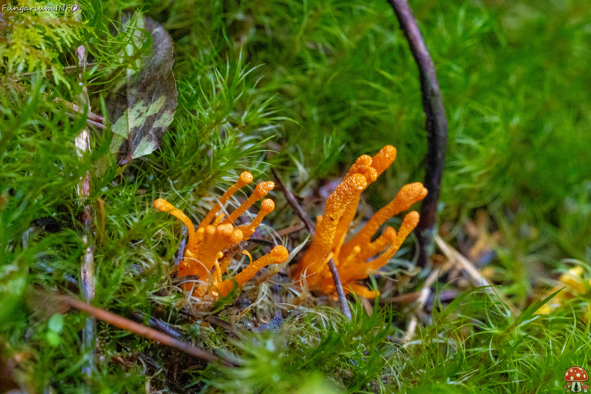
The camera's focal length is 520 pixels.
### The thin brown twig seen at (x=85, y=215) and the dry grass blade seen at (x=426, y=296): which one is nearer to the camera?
the thin brown twig

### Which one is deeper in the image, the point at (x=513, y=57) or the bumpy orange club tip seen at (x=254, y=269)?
I think the point at (x=513, y=57).

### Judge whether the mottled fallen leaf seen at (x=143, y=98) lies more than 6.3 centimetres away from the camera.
Yes.

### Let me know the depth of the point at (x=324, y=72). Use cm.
About 14.0 centimetres.

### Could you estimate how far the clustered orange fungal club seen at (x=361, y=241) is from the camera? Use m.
About 0.117 metres from the camera.

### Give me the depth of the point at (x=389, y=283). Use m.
Its depth is about 0.131 metres.

